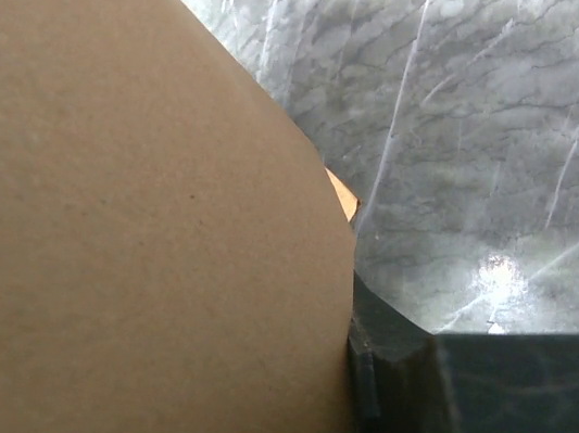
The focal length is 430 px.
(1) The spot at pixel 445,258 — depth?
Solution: 181 mm.
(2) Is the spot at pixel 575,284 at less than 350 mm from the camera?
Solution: Yes.
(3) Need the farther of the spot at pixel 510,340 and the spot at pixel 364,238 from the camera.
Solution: The spot at pixel 364,238.
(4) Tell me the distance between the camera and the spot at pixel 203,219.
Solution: 67 mm.
